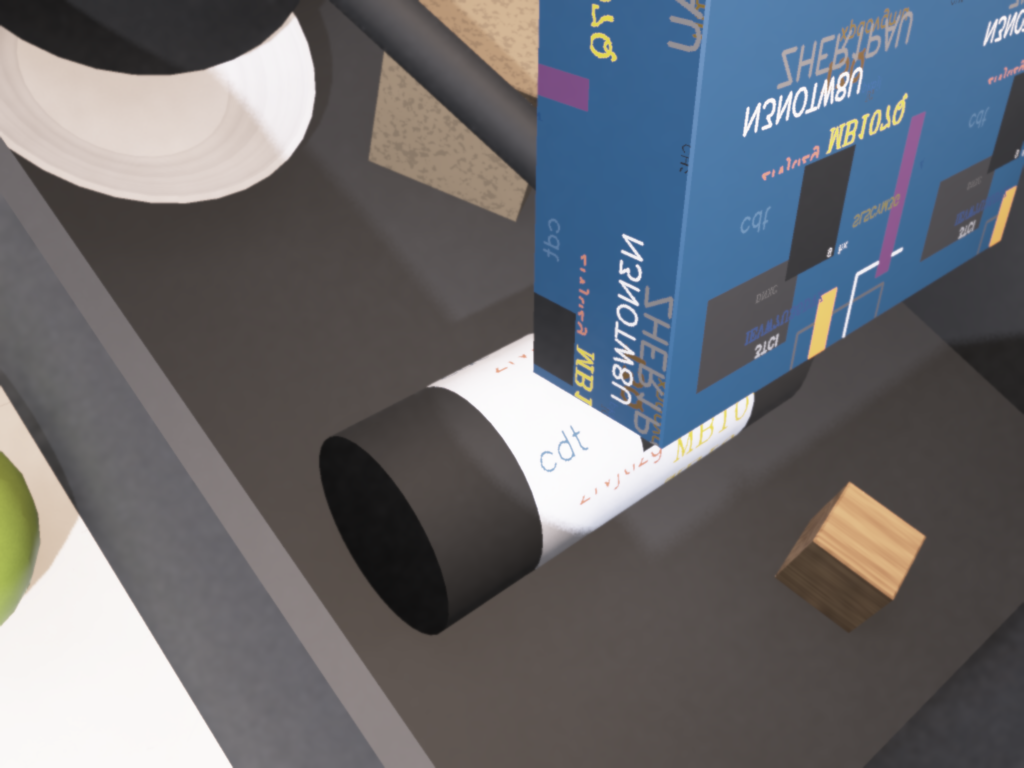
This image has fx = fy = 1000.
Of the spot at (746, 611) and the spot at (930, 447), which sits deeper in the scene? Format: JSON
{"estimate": "spot at (930, 447)"}
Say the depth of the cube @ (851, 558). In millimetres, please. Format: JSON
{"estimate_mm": 379}
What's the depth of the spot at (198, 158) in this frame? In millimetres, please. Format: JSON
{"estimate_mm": 437}
